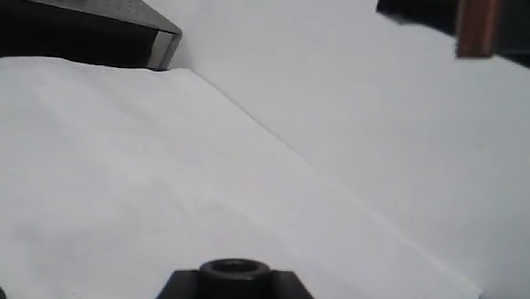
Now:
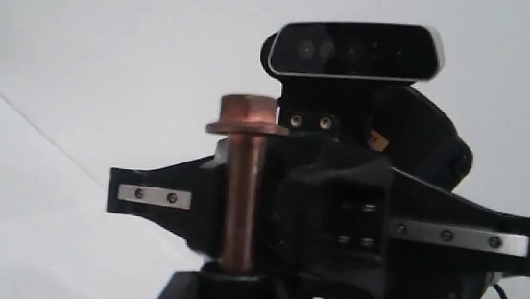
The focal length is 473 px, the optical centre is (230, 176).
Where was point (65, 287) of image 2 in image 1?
[301, 270]
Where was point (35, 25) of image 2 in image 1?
[238, 14]
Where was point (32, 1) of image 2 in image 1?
out of view
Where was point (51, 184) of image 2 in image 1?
[269, 166]
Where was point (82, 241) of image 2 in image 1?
[305, 222]
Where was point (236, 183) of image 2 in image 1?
moved
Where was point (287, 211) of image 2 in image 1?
moved
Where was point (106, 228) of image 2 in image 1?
[323, 207]
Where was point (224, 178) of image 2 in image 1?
moved
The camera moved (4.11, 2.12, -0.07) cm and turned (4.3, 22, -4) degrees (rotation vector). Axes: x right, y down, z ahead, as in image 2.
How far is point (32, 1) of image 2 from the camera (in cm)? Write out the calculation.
Match in image 1: out of view, so can't triangulate
Depth ≈ 77.7 cm
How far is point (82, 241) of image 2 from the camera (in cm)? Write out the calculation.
Match in image 1: (305, 222)
Lens distortion: small
With the camera's turn undone = (305, 222) rotated by (-4.3, -22, 4) degrees = (116, 258)
Disparity in x = 116 − 82 = 34 px
Pixels from centre = 116 − 230 = -114 px
Depth = (focal length × move right − pixels from centre × move ahead) ÷ disparity = (473 × 4.11 − (-114) × (-0.07)) ÷ 34 = (1944.03 − 7.98) ÷ 34 = 1936.05 ÷ 34 = 56.9 cm
